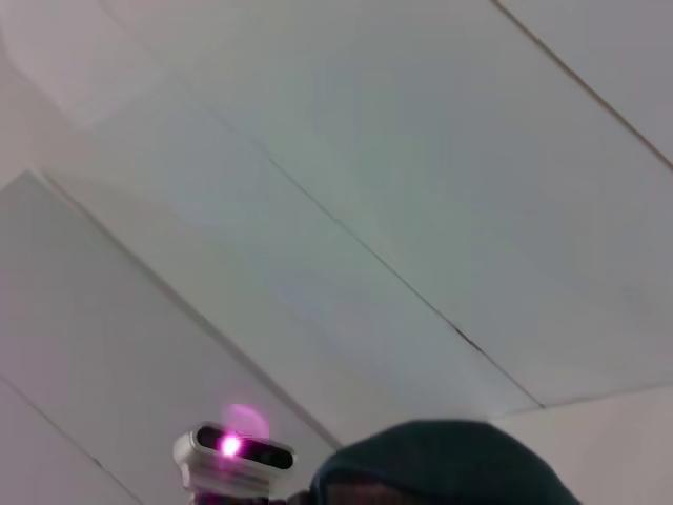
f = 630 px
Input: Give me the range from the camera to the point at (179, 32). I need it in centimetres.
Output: Along the camera's viewing axis, the point at (179, 32) is 67.3 cm out.
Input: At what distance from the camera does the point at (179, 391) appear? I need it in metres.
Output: The distance from the camera to the point at (179, 391) is 1.424 m.
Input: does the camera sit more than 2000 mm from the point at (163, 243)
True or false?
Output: False.
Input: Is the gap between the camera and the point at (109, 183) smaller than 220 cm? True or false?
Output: True.
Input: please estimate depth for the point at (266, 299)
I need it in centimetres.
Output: The camera sees the point at (266, 299) at a depth of 108.1 cm.
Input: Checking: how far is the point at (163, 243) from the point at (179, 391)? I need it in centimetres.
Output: Taking depth into account, the point at (163, 243) and the point at (179, 391) are 37.5 cm apart.
